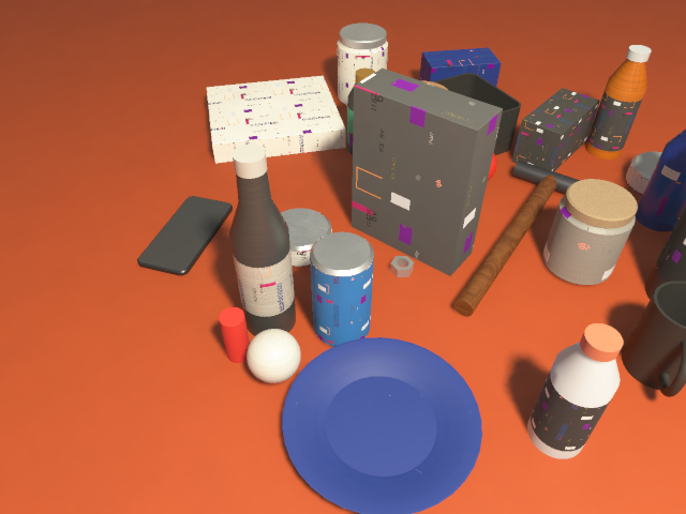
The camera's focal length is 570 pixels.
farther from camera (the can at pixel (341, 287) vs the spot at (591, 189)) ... the spot at (591, 189)
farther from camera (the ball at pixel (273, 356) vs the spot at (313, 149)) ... the spot at (313, 149)
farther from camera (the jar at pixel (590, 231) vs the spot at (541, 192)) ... the spot at (541, 192)
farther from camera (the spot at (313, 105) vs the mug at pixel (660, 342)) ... the spot at (313, 105)
